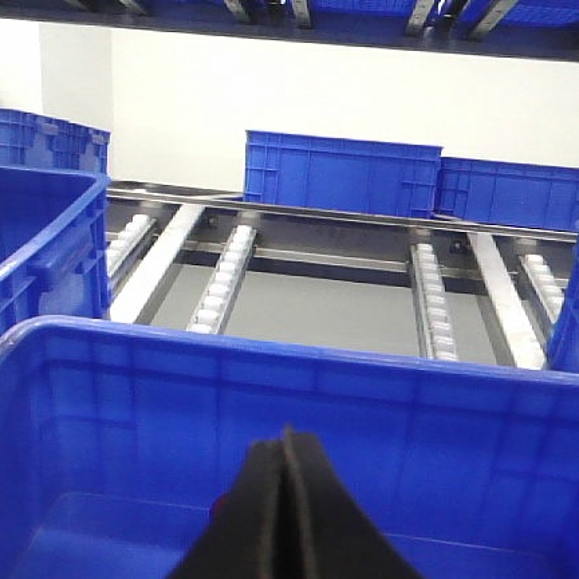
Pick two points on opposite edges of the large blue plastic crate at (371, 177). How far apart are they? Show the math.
Physical size ≈ 39.6 cm
Opposite edges: (246, 166), (434, 182)
Size in pixels = sqrt((434 - 246)^2 + (182 - 166)^2) = 189 px
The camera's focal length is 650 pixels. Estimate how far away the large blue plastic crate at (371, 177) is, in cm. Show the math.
Distance from the camera = focal length * physical size / size in pixels = 650 * 39.6 / 189 = 136.2 cm
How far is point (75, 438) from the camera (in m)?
0.505
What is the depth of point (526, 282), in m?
0.978
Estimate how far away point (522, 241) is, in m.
1.026
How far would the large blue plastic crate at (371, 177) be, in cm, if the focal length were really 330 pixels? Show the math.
Distance from the camera = focal length * physical size / size in pixels = 330 * 39.6 / 189 = 69.1 cm
